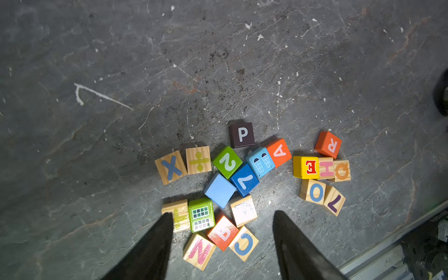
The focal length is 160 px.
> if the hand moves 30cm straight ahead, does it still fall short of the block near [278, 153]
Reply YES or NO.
NO.
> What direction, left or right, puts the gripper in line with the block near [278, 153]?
right
